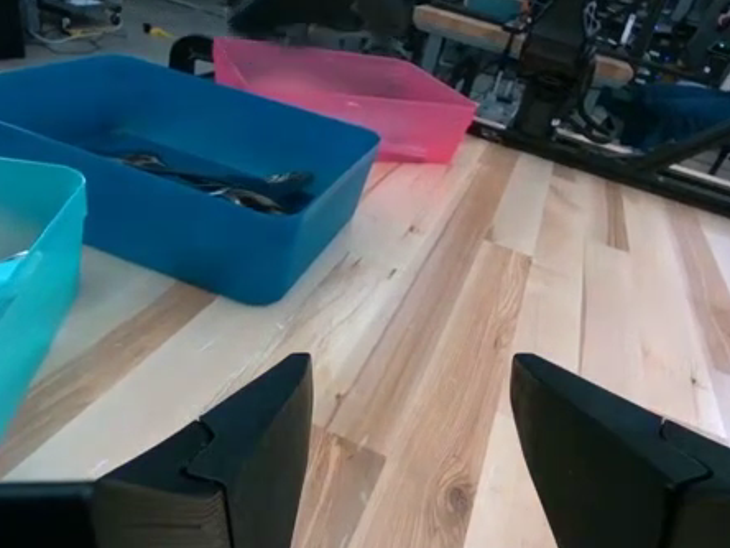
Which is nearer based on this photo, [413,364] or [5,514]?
[5,514]

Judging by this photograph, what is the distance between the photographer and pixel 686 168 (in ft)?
2.380

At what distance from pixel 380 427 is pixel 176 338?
117 millimetres

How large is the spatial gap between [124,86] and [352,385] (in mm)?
354

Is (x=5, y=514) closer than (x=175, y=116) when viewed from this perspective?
Yes

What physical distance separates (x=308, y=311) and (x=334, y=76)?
44.6 cm

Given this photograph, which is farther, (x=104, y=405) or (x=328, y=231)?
(x=328, y=231)

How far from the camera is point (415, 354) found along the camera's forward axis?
31.1 cm

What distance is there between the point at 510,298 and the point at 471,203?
157 millimetres

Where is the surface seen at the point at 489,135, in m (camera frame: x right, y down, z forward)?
(0.163, -0.182, 0.706)

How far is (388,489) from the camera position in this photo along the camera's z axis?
231 millimetres

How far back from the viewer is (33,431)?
21.7cm

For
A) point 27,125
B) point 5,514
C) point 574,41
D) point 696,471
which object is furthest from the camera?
point 574,41

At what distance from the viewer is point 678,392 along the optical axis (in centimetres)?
33.3

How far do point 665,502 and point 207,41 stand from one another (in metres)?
0.694

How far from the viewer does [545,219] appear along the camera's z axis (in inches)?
20.57

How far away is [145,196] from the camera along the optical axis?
286 millimetres

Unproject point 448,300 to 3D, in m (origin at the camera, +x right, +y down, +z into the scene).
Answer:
(0.057, 0.018, 0.368)

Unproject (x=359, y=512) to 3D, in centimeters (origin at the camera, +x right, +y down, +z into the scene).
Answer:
(-0.2, 9.9, 21.8)

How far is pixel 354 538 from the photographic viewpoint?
20.8 cm

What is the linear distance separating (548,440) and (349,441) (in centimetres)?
17.2

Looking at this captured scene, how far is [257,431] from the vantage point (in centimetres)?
7.1

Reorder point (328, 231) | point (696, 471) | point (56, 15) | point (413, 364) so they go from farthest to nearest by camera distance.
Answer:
point (56, 15) > point (328, 231) > point (413, 364) > point (696, 471)
